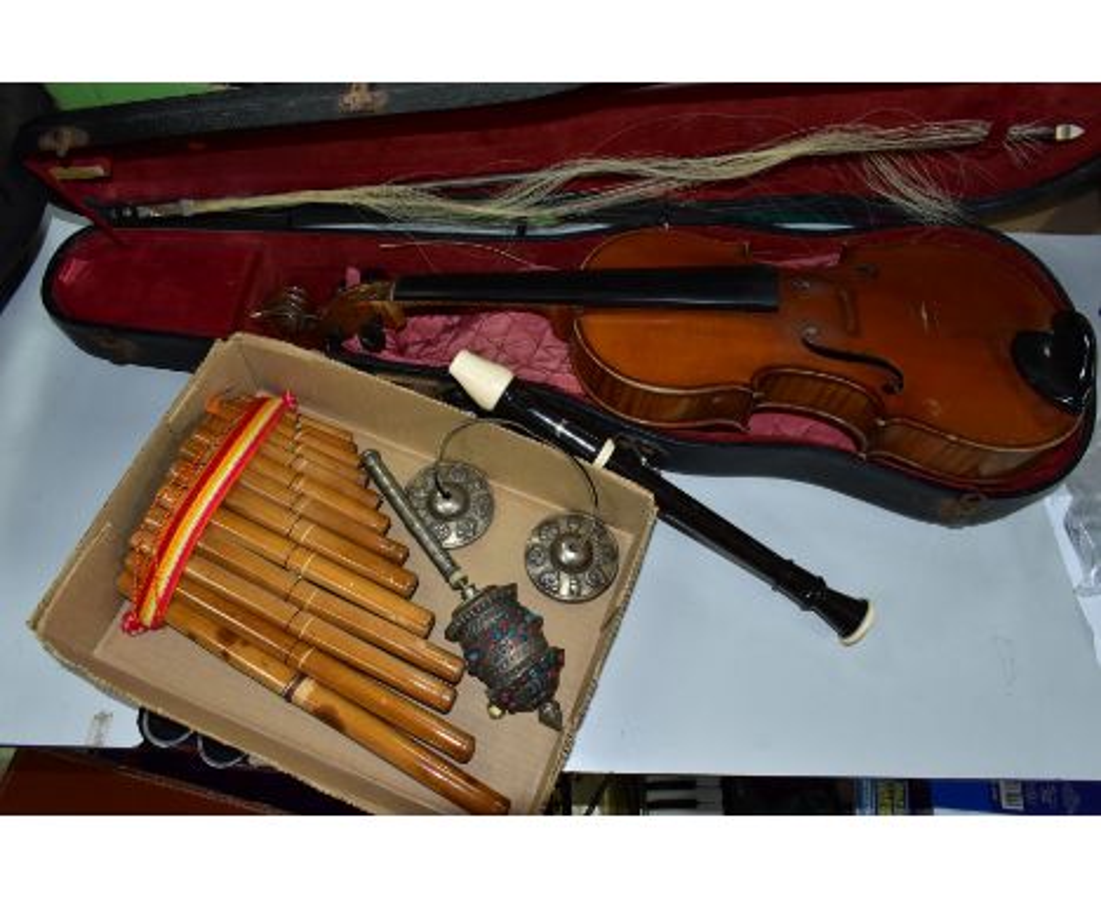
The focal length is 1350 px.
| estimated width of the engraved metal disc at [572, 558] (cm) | 6.3 |
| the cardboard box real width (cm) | 38.1 |
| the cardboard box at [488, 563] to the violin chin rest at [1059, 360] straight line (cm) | 40.5 |
